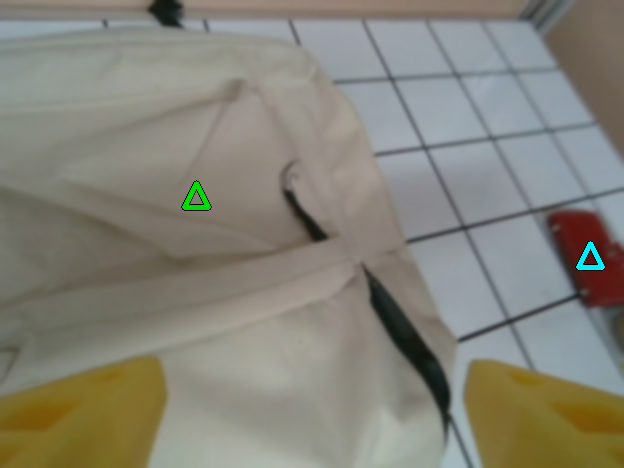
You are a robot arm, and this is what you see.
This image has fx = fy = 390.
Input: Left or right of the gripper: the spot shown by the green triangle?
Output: left
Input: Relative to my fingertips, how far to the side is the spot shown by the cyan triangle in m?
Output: 0.295 to the right
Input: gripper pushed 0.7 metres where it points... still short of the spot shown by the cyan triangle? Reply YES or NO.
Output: NO
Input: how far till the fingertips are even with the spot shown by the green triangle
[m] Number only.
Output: 0.183
